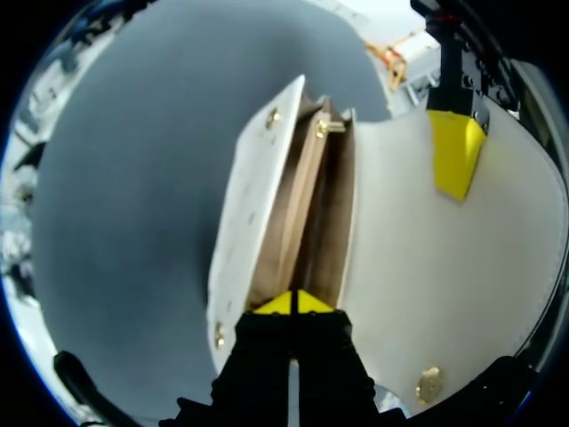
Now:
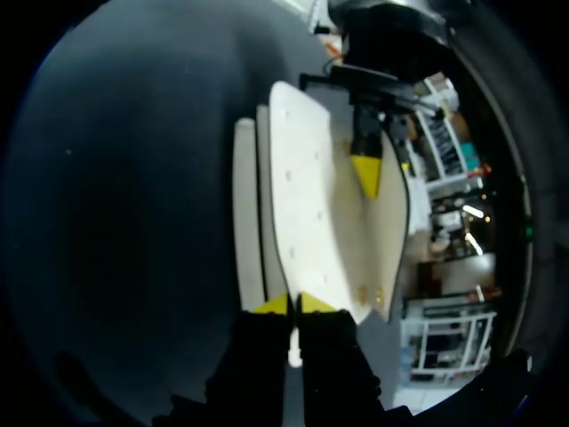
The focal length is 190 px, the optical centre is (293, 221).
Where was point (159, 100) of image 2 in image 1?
[153, 111]
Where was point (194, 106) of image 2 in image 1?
[178, 113]
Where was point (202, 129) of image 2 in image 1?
[179, 131]
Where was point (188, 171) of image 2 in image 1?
[162, 162]
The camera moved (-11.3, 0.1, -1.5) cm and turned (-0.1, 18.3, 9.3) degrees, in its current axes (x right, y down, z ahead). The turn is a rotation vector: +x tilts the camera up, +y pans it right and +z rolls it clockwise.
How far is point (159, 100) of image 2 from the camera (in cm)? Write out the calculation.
Same point in image 1: (153, 111)
Lens distortion: too large to triangulate
Depth by eye ≈ 10.3 cm
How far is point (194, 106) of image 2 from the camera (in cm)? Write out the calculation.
Same point in image 1: (178, 113)
Lens distortion: too large to triangulate
Depth by eye ≈ 12.7 cm
